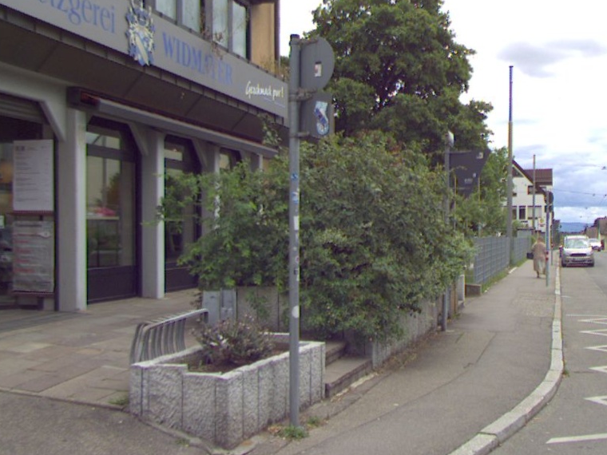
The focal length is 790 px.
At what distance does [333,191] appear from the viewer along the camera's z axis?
931 cm

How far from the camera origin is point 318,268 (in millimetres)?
8730

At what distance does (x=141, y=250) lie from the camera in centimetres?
1177

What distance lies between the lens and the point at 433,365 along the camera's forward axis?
29.5ft

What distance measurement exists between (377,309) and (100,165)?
32.0 ft

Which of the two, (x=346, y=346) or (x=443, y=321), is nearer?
(x=346, y=346)

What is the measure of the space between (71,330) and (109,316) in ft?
3.31

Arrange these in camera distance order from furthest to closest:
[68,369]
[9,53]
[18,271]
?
[18,271]
[9,53]
[68,369]

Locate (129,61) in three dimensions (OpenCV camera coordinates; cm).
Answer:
(-218, -201, 1014)

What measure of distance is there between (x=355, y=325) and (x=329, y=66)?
135 inches

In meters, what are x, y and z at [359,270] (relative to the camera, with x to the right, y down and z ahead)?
(0.66, 0.49, 9.30)

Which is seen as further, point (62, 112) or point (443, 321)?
point (443, 321)

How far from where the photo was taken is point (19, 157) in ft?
32.9

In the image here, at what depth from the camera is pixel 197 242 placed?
1018 centimetres

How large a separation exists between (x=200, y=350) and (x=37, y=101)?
4527 mm

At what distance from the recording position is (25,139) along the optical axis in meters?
10.0

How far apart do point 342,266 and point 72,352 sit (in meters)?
3.00

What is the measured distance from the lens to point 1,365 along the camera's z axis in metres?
6.67

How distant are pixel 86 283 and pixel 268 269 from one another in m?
2.83

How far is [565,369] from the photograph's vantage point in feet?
30.1

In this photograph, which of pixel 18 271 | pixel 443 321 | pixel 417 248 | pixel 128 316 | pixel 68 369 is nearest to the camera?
pixel 68 369

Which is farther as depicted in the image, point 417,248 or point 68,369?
point 417,248

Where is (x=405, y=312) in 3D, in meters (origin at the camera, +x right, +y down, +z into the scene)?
(1.36, 1.08, 10.44)
